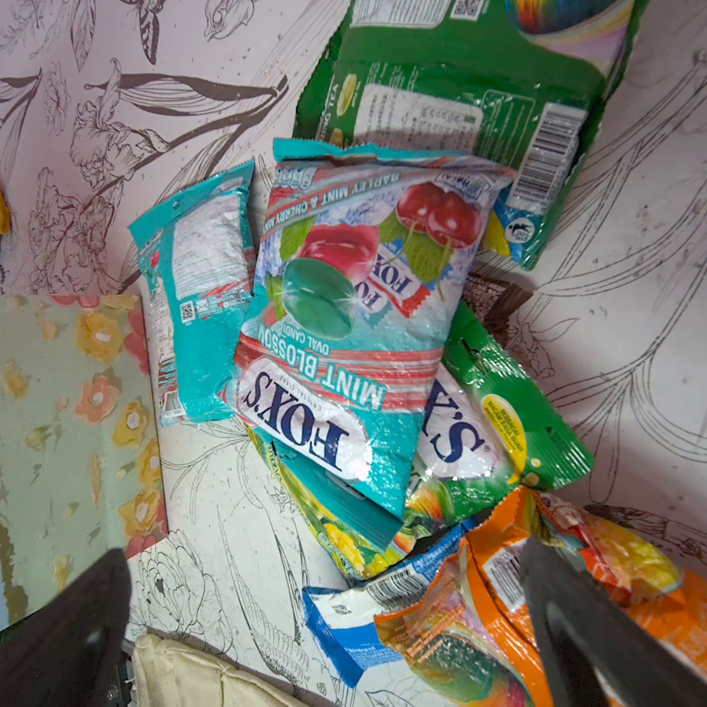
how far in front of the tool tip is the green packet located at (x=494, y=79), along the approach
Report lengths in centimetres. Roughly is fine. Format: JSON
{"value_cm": 12}
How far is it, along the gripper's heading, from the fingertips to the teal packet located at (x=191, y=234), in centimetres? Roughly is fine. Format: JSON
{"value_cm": 22}
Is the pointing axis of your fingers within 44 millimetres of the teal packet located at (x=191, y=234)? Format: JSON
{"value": false}
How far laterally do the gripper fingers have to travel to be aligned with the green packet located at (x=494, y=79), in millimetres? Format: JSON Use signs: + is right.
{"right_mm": 70}
